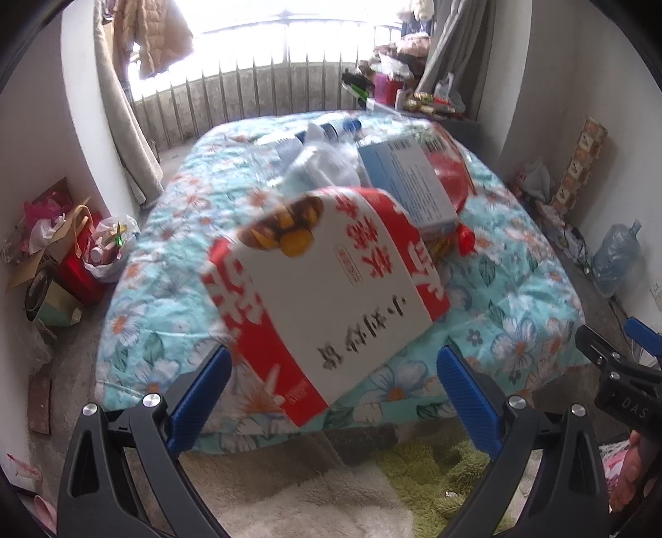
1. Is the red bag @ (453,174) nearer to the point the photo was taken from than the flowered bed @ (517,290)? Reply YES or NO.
NO.
